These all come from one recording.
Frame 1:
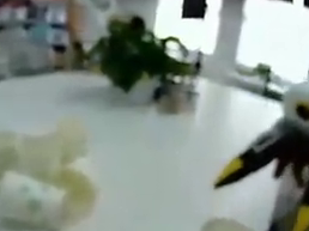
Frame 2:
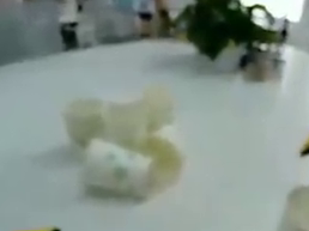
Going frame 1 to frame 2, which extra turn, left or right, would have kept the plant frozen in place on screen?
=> Right
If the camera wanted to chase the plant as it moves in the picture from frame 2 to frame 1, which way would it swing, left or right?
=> Left
